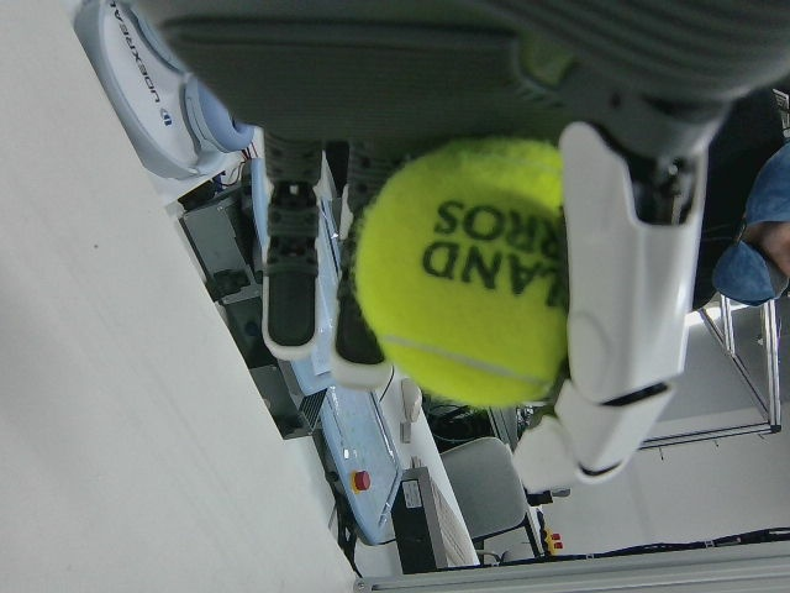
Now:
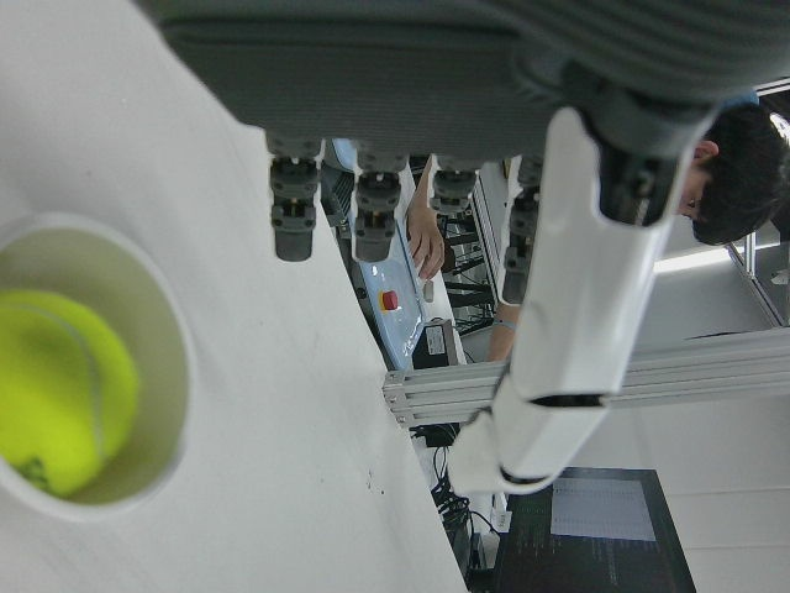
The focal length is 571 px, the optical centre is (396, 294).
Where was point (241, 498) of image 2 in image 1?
out of view
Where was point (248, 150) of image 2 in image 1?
[214, 440]
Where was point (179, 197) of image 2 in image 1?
[148, 533]
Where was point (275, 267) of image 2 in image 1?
[240, 541]
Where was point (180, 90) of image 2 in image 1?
[150, 428]
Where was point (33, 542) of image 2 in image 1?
out of view
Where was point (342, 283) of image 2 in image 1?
[308, 512]
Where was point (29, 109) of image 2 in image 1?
[17, 541]
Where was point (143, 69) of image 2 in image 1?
[117, 432]
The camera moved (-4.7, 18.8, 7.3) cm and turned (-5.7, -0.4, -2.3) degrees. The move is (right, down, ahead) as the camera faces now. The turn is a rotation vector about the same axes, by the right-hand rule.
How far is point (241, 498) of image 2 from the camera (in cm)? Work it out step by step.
Same point in image 1: out of view, so can't triangulate
Estimated depth ≈ 37.9 cm
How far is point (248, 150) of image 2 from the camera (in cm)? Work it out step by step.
Same point in image 1: (214, 440)
Lens distortion: small
With the camera's turn undone = (214, 440) rotated by (5.7, 0.4, 2.3) degrees = (217, 373)
Shift in y = 373 - 150 = 223 px
Pixels from centre = 373 - 294 = 79 px
Depth = (focal length · move down - pixels from centre · move ahead) / shift = (571 · 18.8 - 79 · 7.3) / 223 = (10734.8 - 576.7) / 223 = 10158.1 / 223 = 45.6 cm
